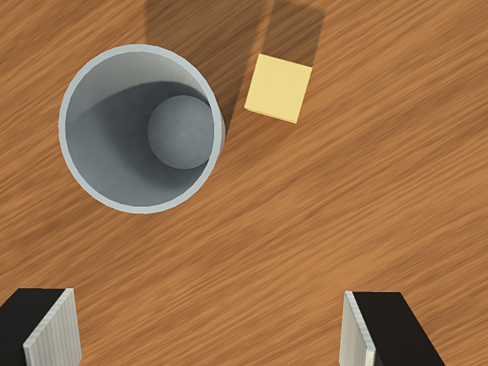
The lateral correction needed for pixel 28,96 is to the left.
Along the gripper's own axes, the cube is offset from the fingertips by 2.4 cm to the right, 4.8 cm up and 13.5 cm forward.
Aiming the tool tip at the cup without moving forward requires 5.3 cm to the left and 2.3 cm up.
